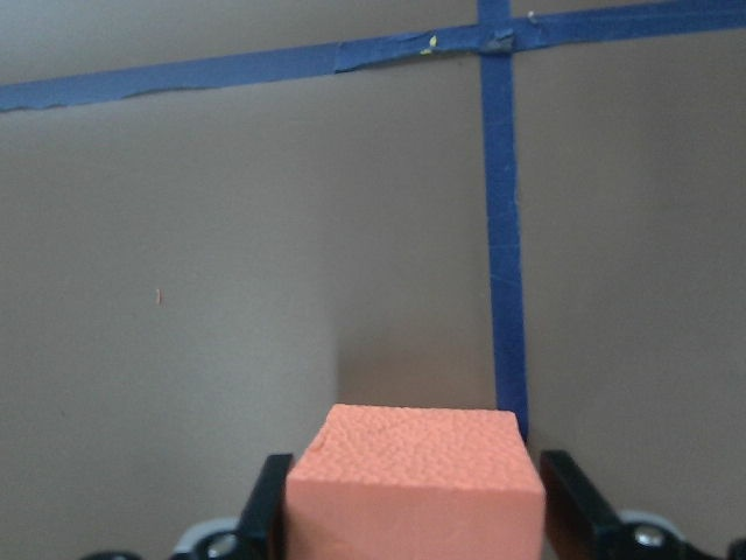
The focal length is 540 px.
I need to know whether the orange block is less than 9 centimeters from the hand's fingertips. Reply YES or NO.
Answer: YES
